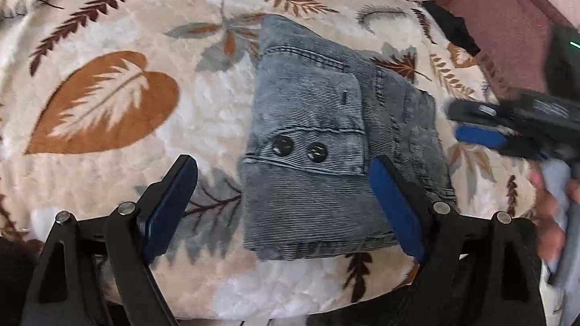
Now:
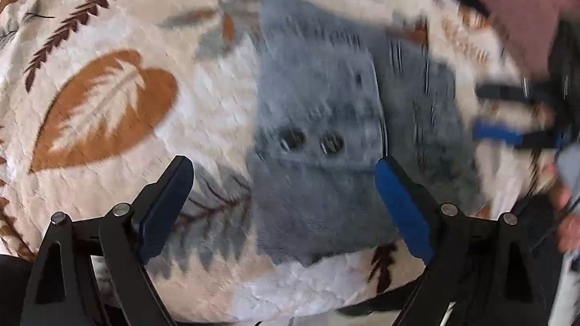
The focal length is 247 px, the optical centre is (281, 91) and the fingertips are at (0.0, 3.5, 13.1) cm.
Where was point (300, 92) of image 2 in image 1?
[292, 107]
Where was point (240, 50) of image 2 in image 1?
[239, 66]
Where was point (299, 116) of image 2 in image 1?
[290, 127]
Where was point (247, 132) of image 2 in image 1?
[241, 141]
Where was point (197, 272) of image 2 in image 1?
[183, 266]
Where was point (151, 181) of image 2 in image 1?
[154, 178]
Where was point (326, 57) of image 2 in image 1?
[317, 78]
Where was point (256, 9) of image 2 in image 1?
[257, 29]
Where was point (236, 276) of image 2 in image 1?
[220, 272]
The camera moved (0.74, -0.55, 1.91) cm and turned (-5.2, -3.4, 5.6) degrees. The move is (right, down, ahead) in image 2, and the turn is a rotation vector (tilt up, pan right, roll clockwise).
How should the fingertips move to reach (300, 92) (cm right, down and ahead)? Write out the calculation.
In image 1: (292, 107)
Lens distortion: small
With the camera's turn undone = (292, 107) rotated by (5.2, 3.4, -5.6) degrees = (307, 83)
Shift in y = 83 - 92 = -9 px, too small to triangulate
Depth by eye: about 16.1 cm
Right of the camera = (x - centre x) * depth / focal length = (300 - 281) * 16.1 / 247 = 1.2 cm
Down from the camera = (y - centre y) * depth / focal length = (92 - 91) * 16.1 / 247 = 0.1 cm
From the fingertips = (right, down, depth) - fingertips = (1.2, 0.1, 16.1) - (0.0, 3.5, 13.1) = (1.2, -3.4, 3.0) cm
Between the fingers? no
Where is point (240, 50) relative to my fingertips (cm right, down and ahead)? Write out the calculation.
In image 1: (239, 66)
Lens distortion: small
With the camera's turn undone = (239, 66) rotated by (5.2, 3.4, -5.6) degrees = (250, 47)
Shift in x = 250 - 240 = 10 px
Pixels from centre = 250 - 281 = -31 px
Depth = (focal length * move right - pixels from centre * move ahead) / shift = (247 * 0.74 - (-31) * 1.91) / 10 = (182.78 - (-59.21)) / 10 = 241.99 / 10 = 24.2 cm
Right of the camera = (x - centre x) * depth / focal length = (240 - 281) * 24.2 / 247 = -4.0 cm
Down from the camera = (y - centre y) * depth / focal length = (50 - 91) * 24.2 / 247 = -4.0 cm
From the fingertips = (right, down, depth) - fingertips = (-4.0, -4.0, 24.2) - (0.0, 3.5, 13.1) = (-4.0, -7.5, 11.1) cm
Between the fingers? no
